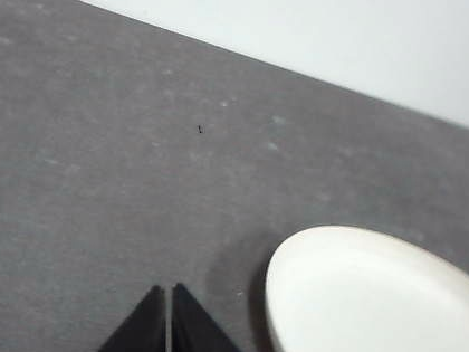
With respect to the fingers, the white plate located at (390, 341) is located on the right.
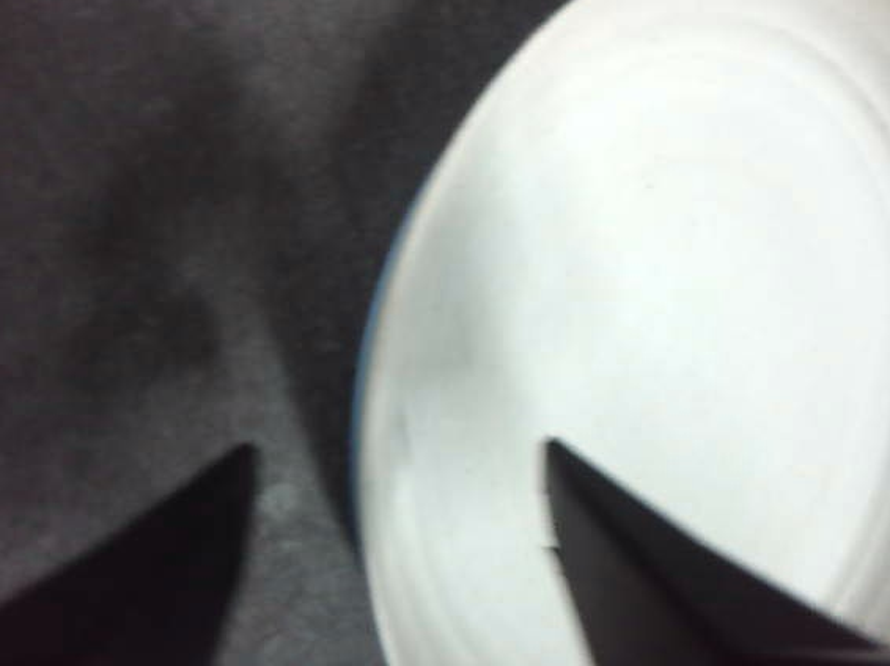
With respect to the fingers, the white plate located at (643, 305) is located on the right.
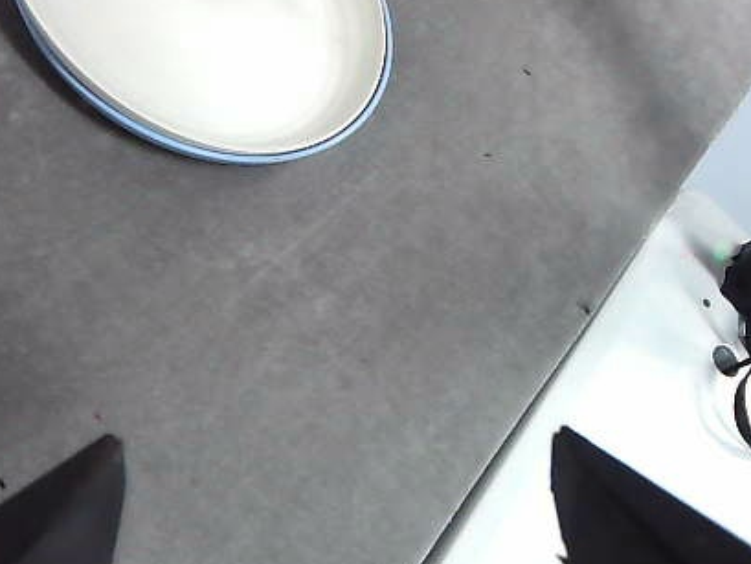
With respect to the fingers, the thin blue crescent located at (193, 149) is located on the left.
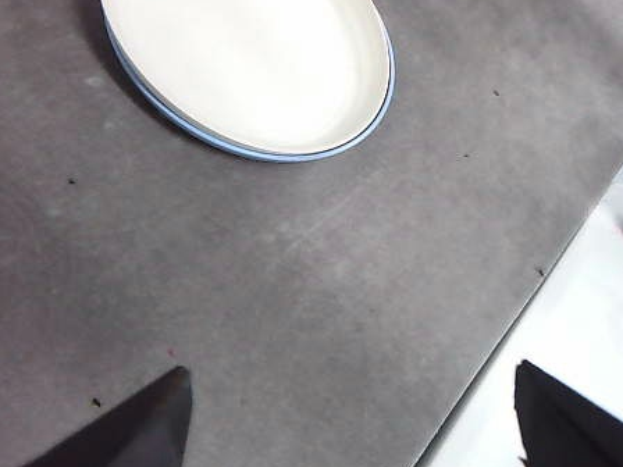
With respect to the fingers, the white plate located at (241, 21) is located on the left.
